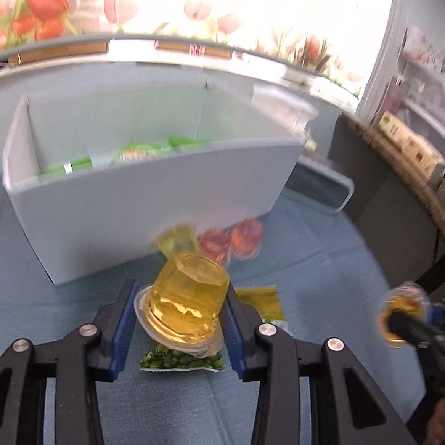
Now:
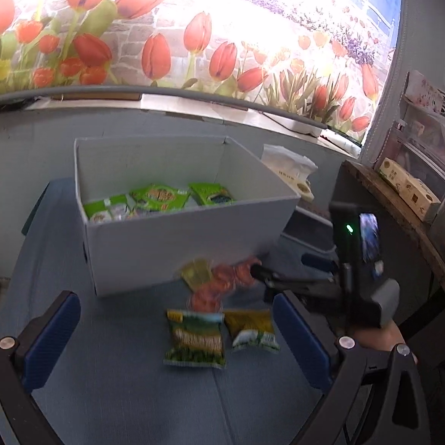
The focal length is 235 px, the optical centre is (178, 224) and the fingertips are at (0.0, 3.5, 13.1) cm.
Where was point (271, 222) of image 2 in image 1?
[270, 173]
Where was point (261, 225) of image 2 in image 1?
[258, 176]
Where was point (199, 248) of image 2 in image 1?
[180, 210]
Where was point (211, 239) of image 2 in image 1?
[194, 197]
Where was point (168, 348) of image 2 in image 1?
[144, 351]
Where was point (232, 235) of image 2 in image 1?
[222, 190]
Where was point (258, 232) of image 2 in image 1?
[255, 186]
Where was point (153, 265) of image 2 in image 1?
[118, 238]
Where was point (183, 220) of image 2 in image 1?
[155, 172]
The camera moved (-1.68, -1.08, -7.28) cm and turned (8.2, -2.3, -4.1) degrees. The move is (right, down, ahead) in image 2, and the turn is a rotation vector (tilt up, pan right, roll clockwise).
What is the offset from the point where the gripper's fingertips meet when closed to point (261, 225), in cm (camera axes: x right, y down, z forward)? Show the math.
In image 1: (258, 176)
Lens distortion: small
With the camera's turn undone = (258, 176) rotated by (-8.2, 2.3, 4.1) degrees = (269, 216)
Disparity in y = 216 - 225 = -9 px, too small to triangulate
Depth by eye ≈ 30.5 cm
Right of the camera ≈ 11.2 cm
Down from the camera ≈ 0.1 cm
Offset = (right, down, depth) - fingertips = (11.2, 0.1, 30.5) - (0.0, 3.5, 13.1) = (11.2, -3.4, 17.4) cm
Between the fingers? no
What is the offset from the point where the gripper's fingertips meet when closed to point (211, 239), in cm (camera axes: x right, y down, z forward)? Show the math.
In image 1: (194, 197)
Lens distortion: small
With the camera's turn undone = (194, 197) rotated by (-8.2, 2.3, 4.1) degrees = (204, 232)
Disparity in x = 204 - 211 = -7 px, too small to triangulate
Depth by eye ≈ 27.7 cm
Right of the camera = (x - centre x) * depth / focal length = (211 - 178) * 27.7 / 235 = 3.9 cm
Down from the camera = (y - centre y) * depth / focal length = (239 - 224) * 27.7 / 235 = 1.8 cm
Offset = (right, down, depth) - fingertips = (3.9, 1.8, 27.7) - (0.0, 3.5, 13.1) = (3.9, -1.7, 14.6) cm
Between the fingers? no
